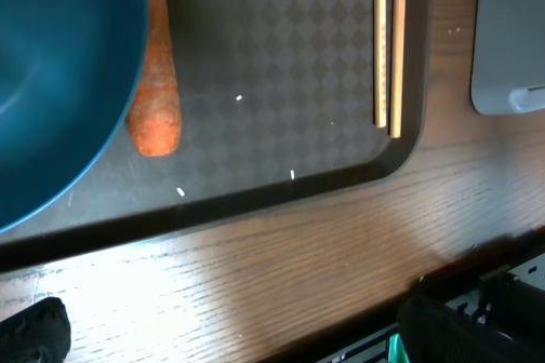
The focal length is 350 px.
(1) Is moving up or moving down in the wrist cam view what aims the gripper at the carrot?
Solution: Up
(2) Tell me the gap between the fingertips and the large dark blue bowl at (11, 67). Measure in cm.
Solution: 15.9 cm
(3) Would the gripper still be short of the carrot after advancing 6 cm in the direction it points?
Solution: Yes
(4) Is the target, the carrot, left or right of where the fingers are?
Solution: Left
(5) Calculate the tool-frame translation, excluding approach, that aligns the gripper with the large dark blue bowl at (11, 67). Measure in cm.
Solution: 10.6 cm left; 5.2 cm up
